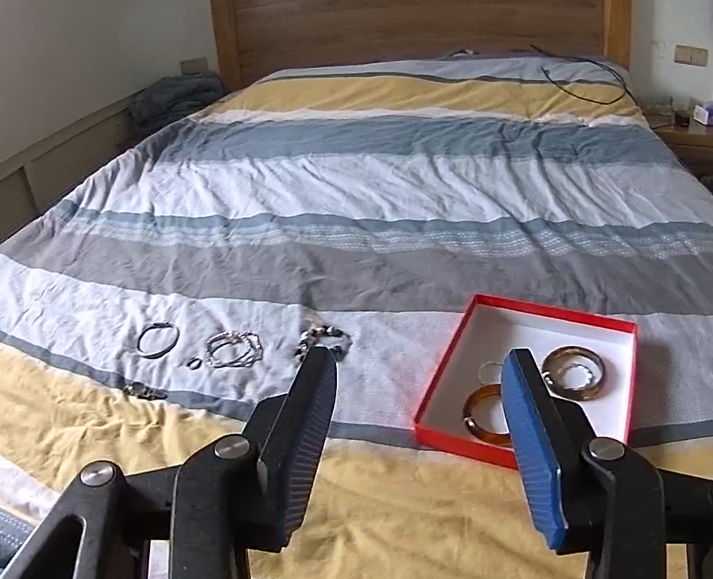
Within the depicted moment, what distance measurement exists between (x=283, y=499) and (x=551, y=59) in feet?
5.888

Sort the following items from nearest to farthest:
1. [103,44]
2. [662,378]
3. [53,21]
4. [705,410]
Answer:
[705,410], [662,378], [53,21], [103,44]

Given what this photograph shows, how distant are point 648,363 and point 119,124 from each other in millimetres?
2262

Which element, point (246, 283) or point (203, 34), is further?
point (203, 34)

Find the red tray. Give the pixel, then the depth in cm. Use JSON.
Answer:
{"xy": [446, 390], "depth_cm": 49.1}

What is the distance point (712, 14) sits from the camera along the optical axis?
4.265ft

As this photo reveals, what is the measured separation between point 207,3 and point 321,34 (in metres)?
0.634

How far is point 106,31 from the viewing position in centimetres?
169.5

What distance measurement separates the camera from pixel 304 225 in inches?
33.28

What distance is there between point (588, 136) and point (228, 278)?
39.76 inches

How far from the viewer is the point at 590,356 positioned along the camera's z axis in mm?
484

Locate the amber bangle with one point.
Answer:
(484, 415)

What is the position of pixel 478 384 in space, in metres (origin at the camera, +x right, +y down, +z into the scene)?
(0.133, 0.106, 0.496)

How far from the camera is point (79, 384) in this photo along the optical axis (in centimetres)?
55.7

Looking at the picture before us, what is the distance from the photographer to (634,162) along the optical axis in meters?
0.957

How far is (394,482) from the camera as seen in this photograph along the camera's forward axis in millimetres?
416

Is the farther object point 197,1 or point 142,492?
point 197,1

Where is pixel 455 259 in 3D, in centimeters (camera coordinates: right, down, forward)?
(15.0, -4.4, 69.2)

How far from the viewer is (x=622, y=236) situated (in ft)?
2.269
